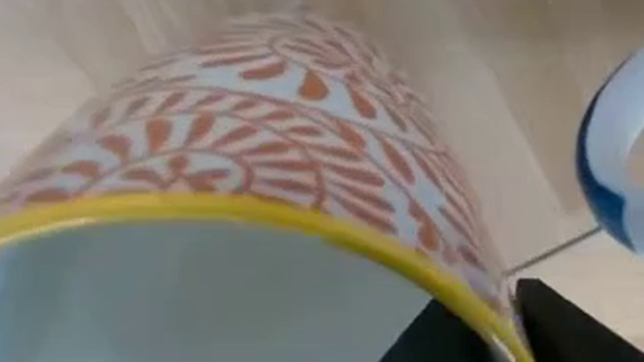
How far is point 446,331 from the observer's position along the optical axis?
0.266 feet

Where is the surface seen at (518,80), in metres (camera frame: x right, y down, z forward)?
(0.051, -0.026, 0.160)

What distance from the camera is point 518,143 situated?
0.169 m

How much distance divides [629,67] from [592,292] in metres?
0.150

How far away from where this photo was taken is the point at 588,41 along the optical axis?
6.03 inches

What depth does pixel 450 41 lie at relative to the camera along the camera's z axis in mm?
156

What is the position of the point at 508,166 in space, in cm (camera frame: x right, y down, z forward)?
(5.3, -0.4, 17.2)

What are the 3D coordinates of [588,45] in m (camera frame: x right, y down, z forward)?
(0.068, -0.035, 0.154)

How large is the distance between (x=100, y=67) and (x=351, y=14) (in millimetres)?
64

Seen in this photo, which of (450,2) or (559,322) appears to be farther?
(450,2)

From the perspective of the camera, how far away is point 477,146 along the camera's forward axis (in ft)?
0.558

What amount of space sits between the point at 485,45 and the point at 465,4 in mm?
12

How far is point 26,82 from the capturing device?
0.220 meters

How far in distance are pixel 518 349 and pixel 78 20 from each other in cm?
13.4

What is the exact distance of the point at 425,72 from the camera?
16.1 centimetres

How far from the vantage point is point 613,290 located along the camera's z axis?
0.246m

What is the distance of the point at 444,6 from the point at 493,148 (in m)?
0.041

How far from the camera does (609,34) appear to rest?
0.152 meters

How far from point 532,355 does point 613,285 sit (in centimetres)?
18.9
